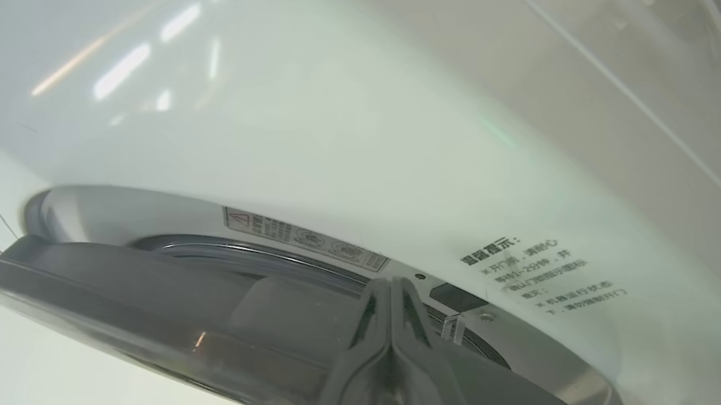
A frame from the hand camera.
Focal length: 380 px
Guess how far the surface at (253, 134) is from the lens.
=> 118 mm
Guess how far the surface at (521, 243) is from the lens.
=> 118 mm
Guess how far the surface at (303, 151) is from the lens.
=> 117 mm
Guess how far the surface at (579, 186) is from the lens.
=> 99 mm
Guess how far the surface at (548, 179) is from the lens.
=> 100 mm
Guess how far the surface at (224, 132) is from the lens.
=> 120 mm
